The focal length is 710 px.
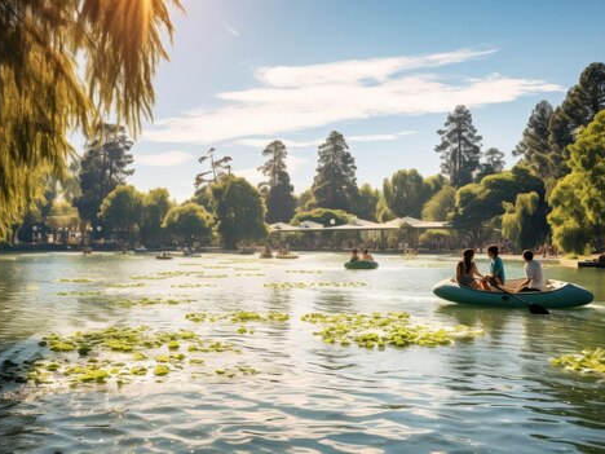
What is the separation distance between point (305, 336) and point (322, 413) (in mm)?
6997

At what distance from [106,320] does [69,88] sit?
1017cm

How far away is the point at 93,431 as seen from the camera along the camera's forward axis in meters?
8.04

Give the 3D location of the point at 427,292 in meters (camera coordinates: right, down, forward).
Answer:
(5.14, 2.72, 29.39)

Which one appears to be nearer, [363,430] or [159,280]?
[363,430]

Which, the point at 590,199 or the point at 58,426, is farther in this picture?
the point at 590,199

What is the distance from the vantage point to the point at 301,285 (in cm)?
3372

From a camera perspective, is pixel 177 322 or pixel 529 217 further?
pixel 529 217

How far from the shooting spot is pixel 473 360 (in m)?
12.8

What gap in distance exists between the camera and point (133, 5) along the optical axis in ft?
29.7

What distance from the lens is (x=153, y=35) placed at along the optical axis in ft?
30.5

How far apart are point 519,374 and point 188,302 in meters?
15.5

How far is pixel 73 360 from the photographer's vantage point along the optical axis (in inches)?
499

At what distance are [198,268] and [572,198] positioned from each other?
3085cm

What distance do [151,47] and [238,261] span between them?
60.5 meters

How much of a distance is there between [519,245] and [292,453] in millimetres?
69409

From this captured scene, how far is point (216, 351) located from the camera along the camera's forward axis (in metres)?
13.7

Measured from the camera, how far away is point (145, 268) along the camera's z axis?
5513 cm

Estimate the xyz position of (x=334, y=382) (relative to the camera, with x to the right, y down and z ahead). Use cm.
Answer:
(48, 235, 1080)

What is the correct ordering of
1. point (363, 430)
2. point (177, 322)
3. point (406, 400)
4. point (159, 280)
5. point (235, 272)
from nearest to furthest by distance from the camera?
point (363, 430) < point (406, 400) < point (177, 322) < point (159, 280) < point (235, 272)

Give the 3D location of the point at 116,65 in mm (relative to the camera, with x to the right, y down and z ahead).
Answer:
(-2375, -2069, 9162)

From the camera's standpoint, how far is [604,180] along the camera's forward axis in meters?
48.5

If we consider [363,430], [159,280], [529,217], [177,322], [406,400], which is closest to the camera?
[363,430]
